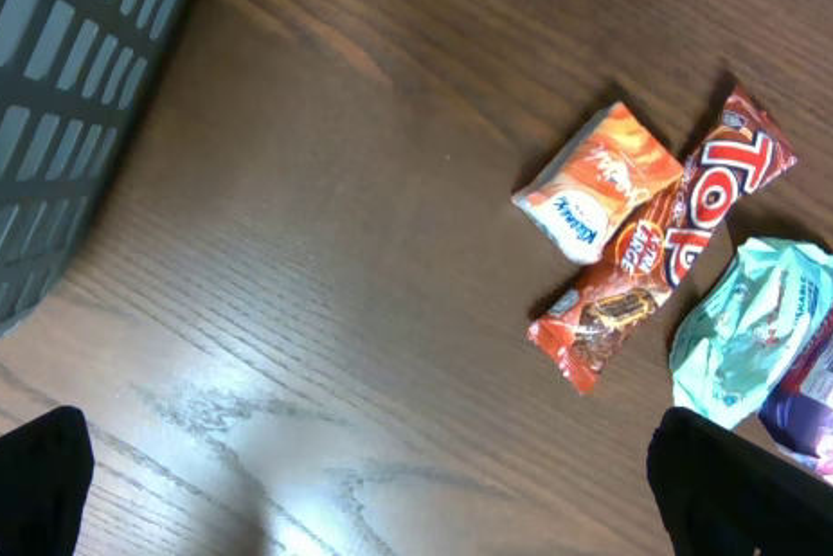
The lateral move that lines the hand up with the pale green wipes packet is 20.0 centimeters right.
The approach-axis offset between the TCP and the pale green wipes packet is 18.1 centimeters.
